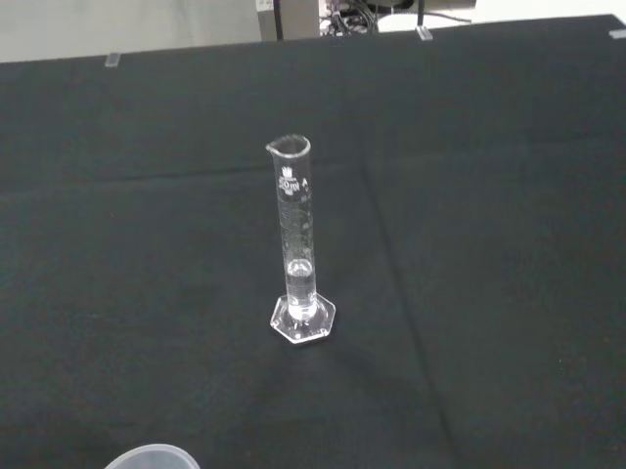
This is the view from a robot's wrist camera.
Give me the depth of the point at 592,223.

0.64 meters

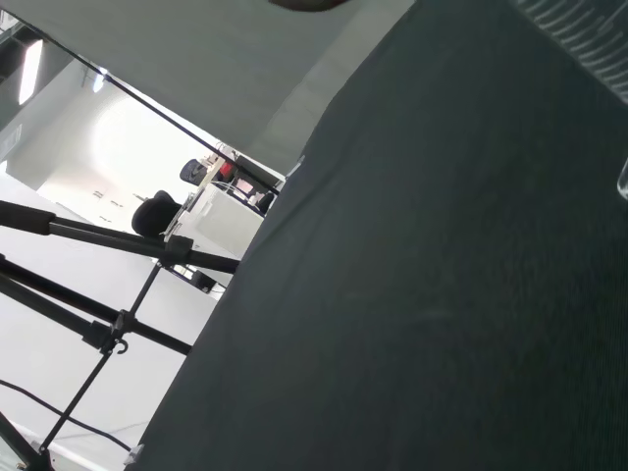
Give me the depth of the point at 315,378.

0.30 meters

